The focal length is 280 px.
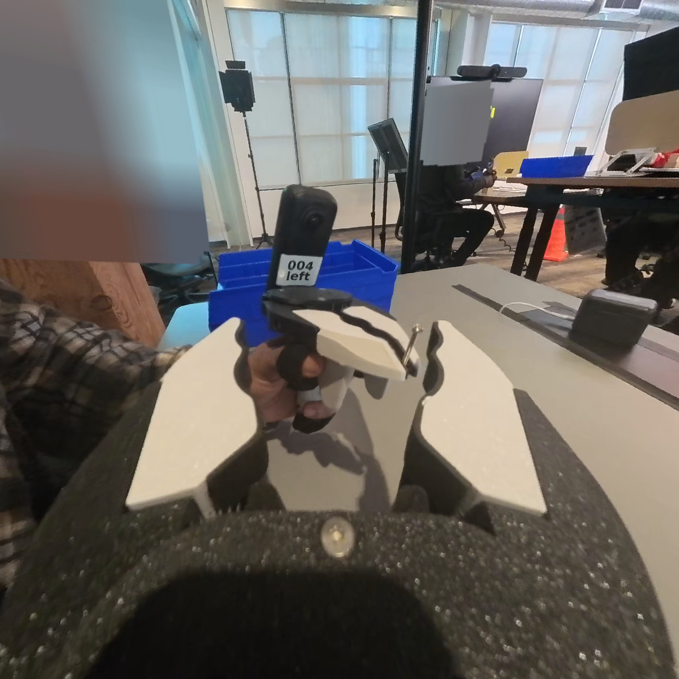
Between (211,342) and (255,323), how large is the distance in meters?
0.32

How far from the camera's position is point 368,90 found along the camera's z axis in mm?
4200

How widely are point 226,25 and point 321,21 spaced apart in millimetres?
1208

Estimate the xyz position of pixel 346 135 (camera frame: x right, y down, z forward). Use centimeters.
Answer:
(11.2, -315.2, 440.5)

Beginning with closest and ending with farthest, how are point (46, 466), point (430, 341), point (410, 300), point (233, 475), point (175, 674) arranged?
1. point (175, 674)
2. point (233, 475)
3. point (430, 341)
4. point (46, 466)
5. point (410, 300)

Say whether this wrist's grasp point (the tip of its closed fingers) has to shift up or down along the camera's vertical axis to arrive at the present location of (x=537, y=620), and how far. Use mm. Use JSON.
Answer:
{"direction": "down", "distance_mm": 49}

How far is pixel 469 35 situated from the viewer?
12.788 ft

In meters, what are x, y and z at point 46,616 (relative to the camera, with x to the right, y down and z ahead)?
(-0.044, 0.042, 0.043)

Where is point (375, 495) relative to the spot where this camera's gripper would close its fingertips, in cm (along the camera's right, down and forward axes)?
(3.0, 13.9, 9.4)

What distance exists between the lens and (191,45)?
325.4 centimetres

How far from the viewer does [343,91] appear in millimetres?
4133

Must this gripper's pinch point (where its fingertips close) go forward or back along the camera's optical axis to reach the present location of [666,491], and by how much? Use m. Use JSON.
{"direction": "forward", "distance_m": 0.085}

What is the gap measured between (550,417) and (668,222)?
217.0cm

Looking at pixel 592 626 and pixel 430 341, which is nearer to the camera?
pixel 592 626

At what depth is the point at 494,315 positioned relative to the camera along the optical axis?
50.0cm

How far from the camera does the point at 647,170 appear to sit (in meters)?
1.34

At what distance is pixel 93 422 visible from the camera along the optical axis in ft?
0.92

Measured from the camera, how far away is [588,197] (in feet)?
5.08

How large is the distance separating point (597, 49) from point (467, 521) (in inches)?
314.91

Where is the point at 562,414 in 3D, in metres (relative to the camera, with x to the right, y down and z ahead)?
(0.237, 0.080, 0.302)

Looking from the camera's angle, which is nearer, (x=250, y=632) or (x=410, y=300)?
(x=250, y=632)

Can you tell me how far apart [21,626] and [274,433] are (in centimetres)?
26.3

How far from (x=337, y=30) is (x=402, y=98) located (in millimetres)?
1220

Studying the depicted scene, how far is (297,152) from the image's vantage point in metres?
4.34

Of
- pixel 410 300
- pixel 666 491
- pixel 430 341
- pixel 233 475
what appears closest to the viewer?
pixel 233 475

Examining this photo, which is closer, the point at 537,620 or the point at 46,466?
the point at 537,620

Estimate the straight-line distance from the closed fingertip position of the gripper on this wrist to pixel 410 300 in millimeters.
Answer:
454
